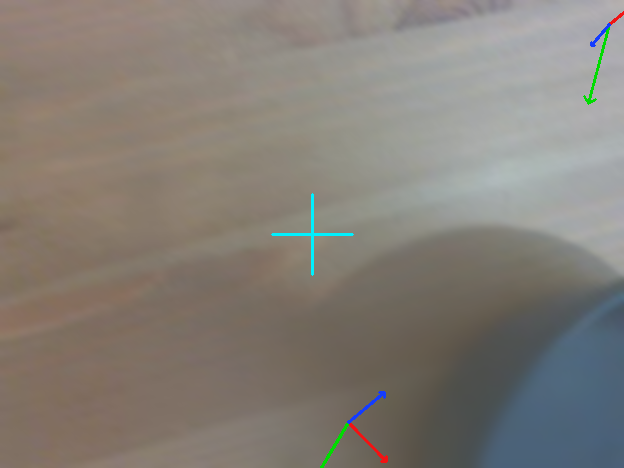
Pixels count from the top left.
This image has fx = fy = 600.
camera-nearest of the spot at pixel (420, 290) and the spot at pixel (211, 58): spot at pixel (211, 58)
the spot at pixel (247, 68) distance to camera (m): 0.153
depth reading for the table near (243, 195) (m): 0.158
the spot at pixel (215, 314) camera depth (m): 0.162
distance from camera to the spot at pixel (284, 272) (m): 0.164
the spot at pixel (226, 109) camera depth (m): 0.153
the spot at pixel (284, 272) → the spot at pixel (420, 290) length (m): 0.040
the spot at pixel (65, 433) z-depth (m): 0.158
